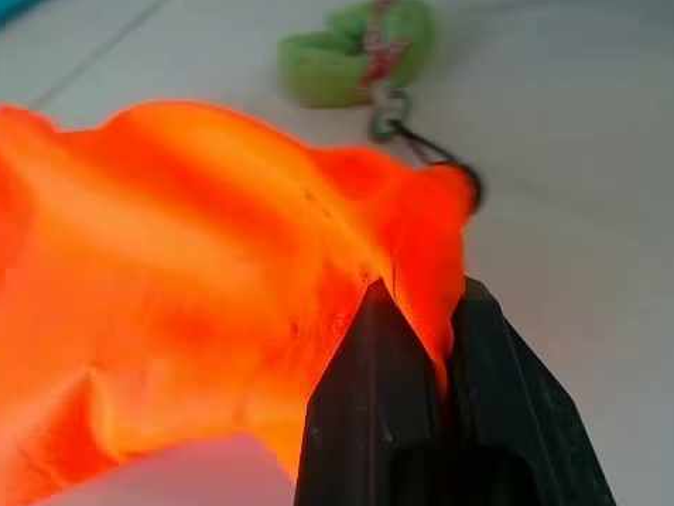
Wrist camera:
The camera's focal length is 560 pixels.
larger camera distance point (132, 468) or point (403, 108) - point (403, 108)
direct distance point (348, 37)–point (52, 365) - 18.1 cm
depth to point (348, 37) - 25.2 cm
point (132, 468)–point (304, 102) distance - 16.0 cm
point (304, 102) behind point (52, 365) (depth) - 9.1 cm
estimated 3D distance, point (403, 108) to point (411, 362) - 18.5 cm
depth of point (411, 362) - 6.7 cm
